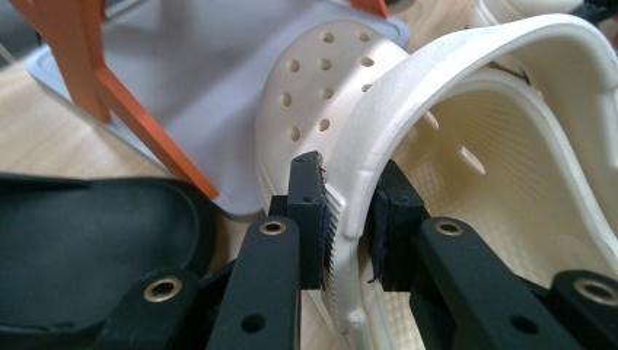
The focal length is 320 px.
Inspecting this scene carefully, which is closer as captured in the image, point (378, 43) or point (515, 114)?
point (515, 114)

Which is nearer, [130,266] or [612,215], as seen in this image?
[612,215]

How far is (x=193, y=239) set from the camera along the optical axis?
0.167 m

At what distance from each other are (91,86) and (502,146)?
0.693 ft

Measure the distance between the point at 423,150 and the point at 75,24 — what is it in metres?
0.171

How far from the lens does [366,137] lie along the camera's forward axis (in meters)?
0.084

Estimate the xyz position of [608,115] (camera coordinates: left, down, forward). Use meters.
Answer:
(-0.095, -0.018, 0.099)

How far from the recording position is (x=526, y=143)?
126 mm

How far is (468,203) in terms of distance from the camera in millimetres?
175

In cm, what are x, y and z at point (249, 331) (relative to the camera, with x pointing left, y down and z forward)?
(0.9, 2.5, 5.0)

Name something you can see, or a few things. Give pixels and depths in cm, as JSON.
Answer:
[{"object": "grey lid", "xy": [197, 66], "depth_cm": 26.8}, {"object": "black sandal", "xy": [89, 248], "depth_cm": 16.3}, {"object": "cream clog", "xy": [468, 146], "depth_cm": 16.2}]

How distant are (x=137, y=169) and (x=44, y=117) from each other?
100mm

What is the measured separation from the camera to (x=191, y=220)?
172mm

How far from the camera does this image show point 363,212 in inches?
3.24

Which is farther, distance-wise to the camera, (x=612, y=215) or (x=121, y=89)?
(x=121, y=89)

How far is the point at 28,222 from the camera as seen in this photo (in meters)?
0.171

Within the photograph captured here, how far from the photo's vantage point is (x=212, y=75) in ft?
0.860

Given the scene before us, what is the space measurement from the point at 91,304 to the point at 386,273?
5.63 inches
